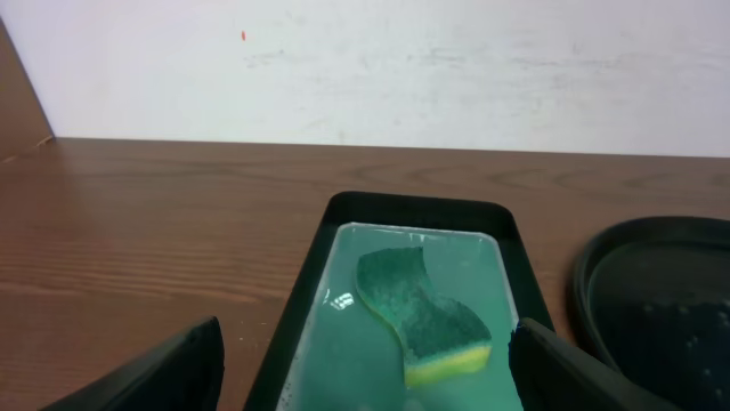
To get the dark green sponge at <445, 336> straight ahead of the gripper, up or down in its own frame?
down
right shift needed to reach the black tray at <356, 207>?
no
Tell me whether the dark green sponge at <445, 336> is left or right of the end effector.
right
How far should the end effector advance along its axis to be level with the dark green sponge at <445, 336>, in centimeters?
11.8 cm
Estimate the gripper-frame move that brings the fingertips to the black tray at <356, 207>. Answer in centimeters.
1.3 cm left, 10.7 cm down and 29.3 cm forward
